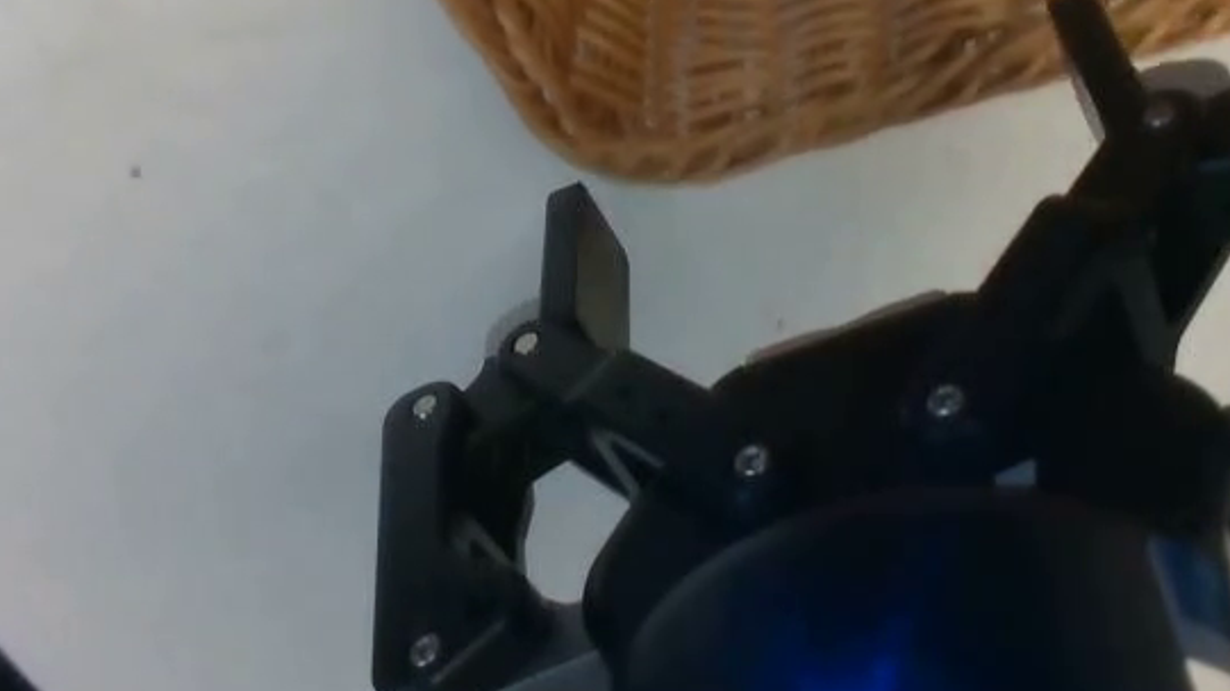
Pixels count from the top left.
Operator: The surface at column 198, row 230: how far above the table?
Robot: 0.0 cm
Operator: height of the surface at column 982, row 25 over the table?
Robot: 4.5 cm
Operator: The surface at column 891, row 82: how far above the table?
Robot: 5.3 cm
